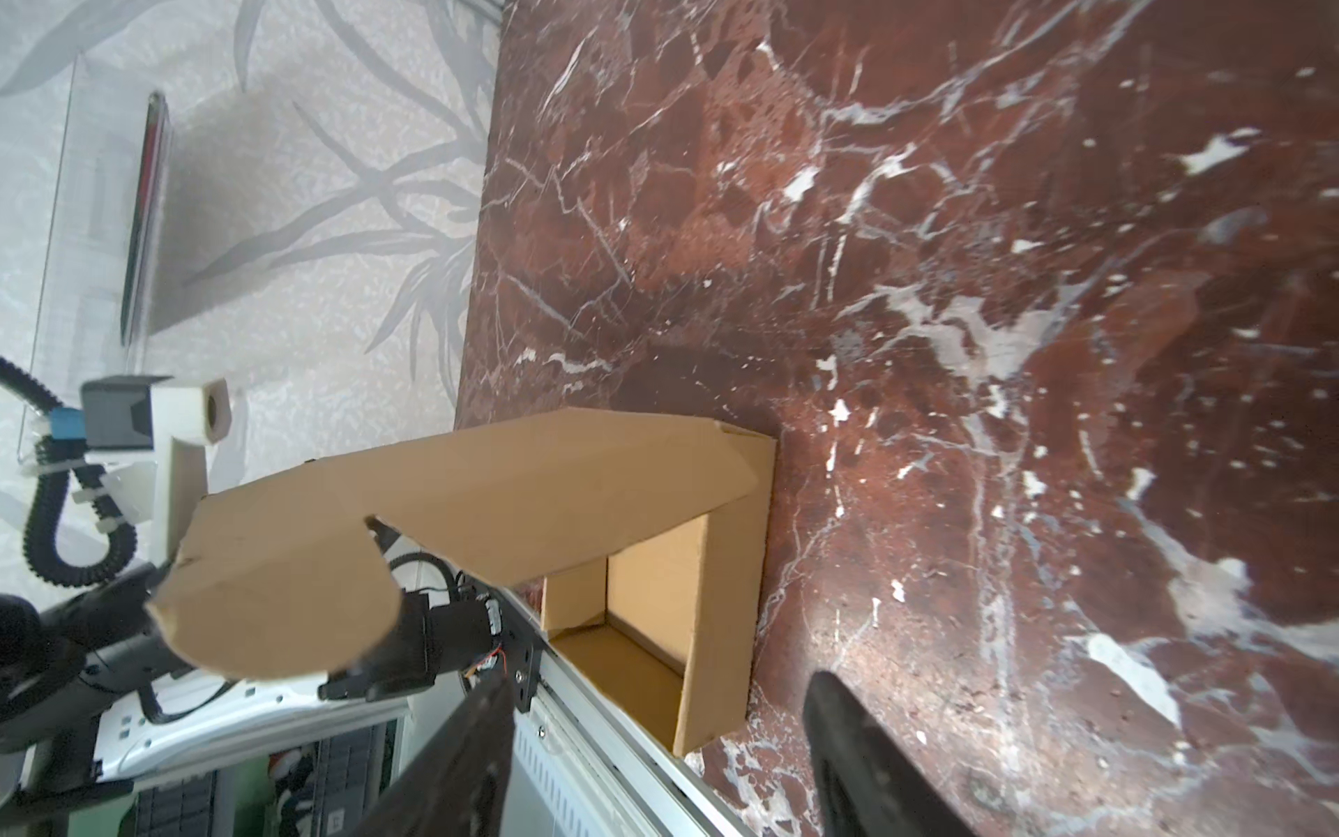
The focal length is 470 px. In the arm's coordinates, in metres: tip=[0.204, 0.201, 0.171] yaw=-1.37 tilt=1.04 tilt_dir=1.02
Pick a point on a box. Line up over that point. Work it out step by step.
Box: at (607, 503)
Spot straight below the gripper: (950, 595)
Error right in the image ≈ -0.072 m
Error up in the image ≈ 0.035 m
Image right, in the arm's axes = (cos(yaw), sin(yaw)) = (cos(-1.37), sin(-1.37)) = (0.199, -0.980)
Image up, in the arm's axes = (-sin(yaw), cos(yaw)) = (0.980, 0.199)
Move = error right * image right + error up * image up = -0.072 * (0.199, -0.980) + 0.035 * (0.980, 0.199) = (0.020, 0.078) m
New position = tip + move = (0.204, 0.201) + (0.020, 0.078) = (0.224, 0.279) m
Length of the move = sqrt(0.020^2 + 0.078^2) = 0.081 m
Lined up already (within 0.02 m)? 0.081 >= 0.02, so no
